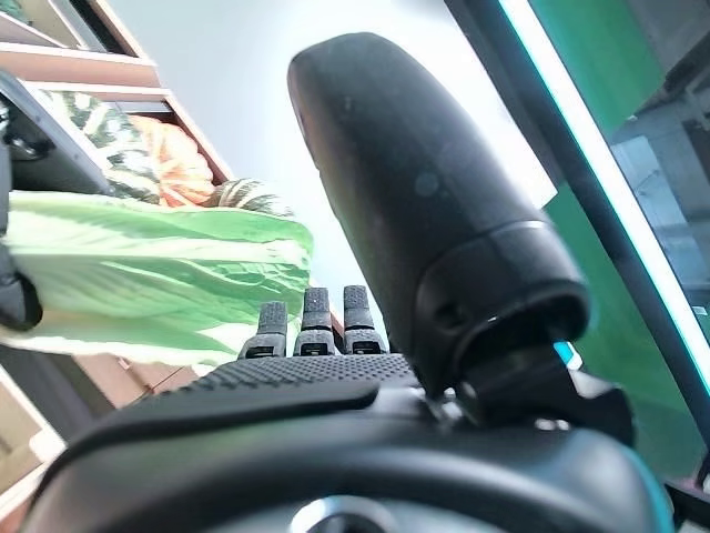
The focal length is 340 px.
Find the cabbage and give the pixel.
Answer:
(156,283)

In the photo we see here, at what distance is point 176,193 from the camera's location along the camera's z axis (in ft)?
2.038
